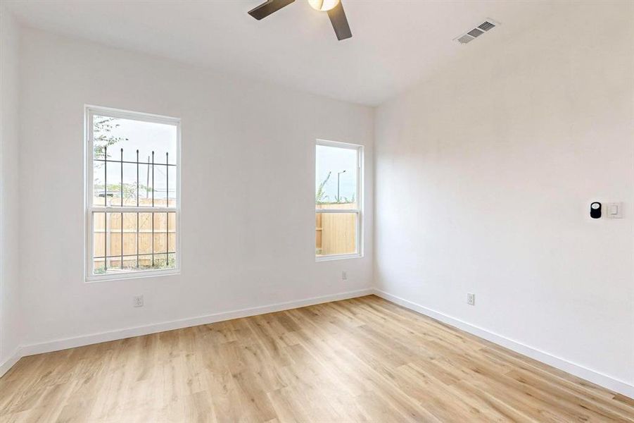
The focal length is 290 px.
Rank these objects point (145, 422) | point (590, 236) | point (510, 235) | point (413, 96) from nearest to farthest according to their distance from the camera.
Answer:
point (145, 422)
point (590, 236)
point (510, 235)
point (413, 96)

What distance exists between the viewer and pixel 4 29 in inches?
89.7

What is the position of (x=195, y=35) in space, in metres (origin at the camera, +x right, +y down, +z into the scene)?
(-1.11, -1.60, 2.66)

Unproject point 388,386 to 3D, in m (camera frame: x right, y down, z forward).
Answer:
(0.53, 1.29, 2.14)

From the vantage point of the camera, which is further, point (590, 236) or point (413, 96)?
point (413, 96)

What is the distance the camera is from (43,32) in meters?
2.59

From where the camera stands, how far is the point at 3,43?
7.43 feet

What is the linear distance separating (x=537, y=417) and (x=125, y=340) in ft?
11.2

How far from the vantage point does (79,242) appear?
2730mm

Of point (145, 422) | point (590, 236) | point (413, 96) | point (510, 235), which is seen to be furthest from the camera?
point (413, 96)

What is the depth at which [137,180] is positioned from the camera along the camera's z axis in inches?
121

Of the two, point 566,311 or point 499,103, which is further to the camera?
point 499,103

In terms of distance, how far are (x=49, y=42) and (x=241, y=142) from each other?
186 centimetres

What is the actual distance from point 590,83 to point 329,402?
3.04m

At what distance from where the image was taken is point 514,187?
8.89 feet

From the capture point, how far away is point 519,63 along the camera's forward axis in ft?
8.68

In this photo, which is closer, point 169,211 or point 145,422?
point 145,422

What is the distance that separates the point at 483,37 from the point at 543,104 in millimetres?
834

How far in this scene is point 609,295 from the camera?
7.04 feet

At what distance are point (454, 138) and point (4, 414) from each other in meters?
4.32

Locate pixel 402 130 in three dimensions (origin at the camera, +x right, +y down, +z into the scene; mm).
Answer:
(1154, -1092, 3947)

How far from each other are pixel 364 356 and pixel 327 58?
295cm

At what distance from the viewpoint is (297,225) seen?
3.85 m
